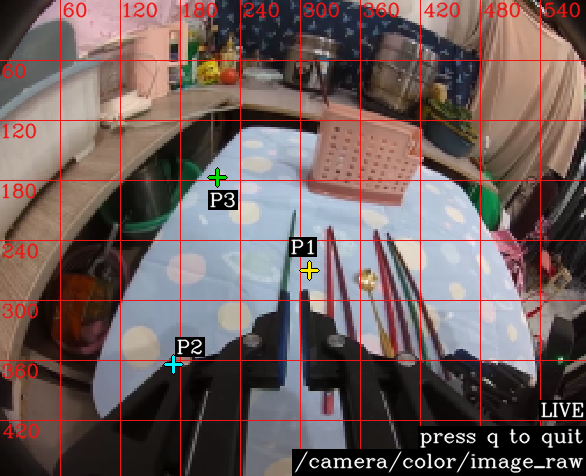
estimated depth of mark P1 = 273 millimeters
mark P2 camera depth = 61 millimeters
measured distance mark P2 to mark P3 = 355 millimeters
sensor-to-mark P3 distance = 370 millimeters
